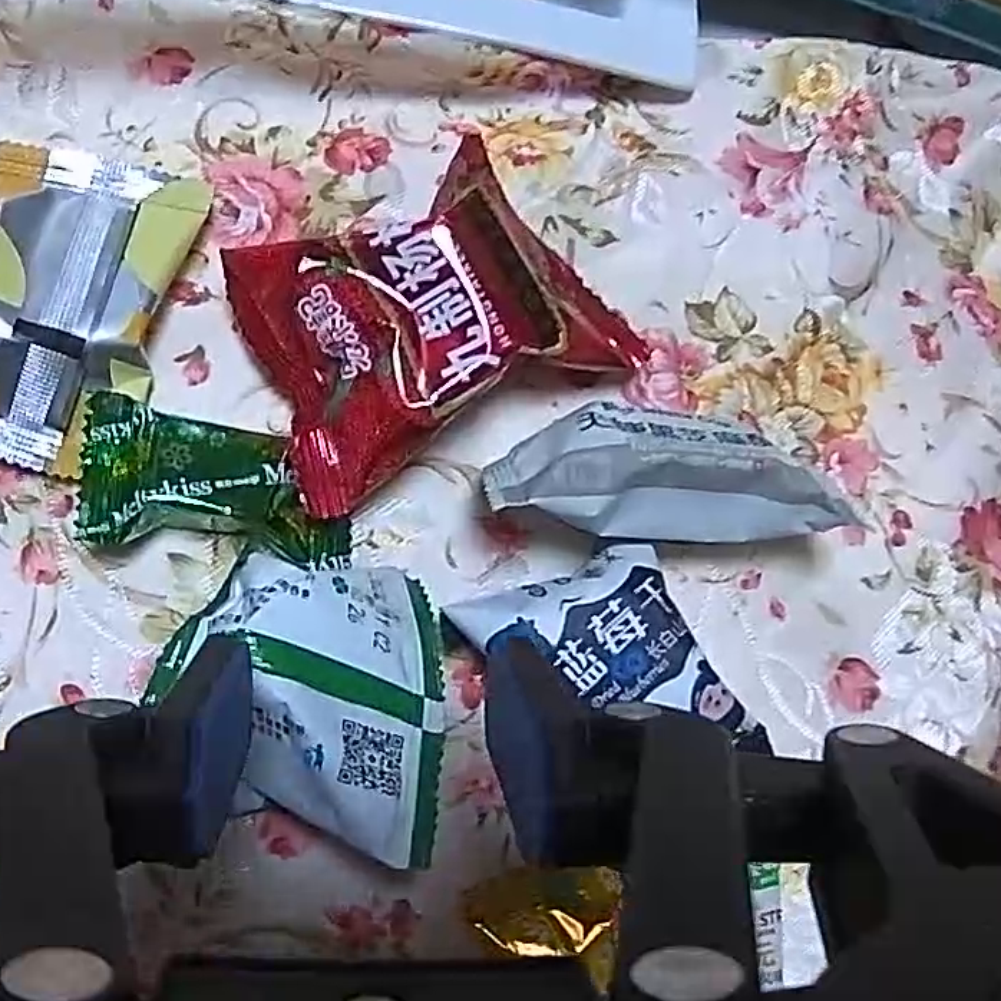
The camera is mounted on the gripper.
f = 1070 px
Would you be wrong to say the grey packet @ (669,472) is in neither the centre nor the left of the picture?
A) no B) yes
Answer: A) no
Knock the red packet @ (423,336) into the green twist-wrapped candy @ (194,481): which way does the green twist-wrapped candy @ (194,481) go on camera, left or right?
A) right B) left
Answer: B) left
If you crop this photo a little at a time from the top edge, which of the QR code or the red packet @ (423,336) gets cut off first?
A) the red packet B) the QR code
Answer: A) the red packet
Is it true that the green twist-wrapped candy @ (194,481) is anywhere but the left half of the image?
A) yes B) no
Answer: B) no
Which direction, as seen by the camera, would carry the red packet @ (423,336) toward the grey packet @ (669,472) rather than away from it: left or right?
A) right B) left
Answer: A) right
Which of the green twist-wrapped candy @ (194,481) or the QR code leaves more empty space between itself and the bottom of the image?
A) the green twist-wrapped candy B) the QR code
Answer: A) the green twist-wrapped candy
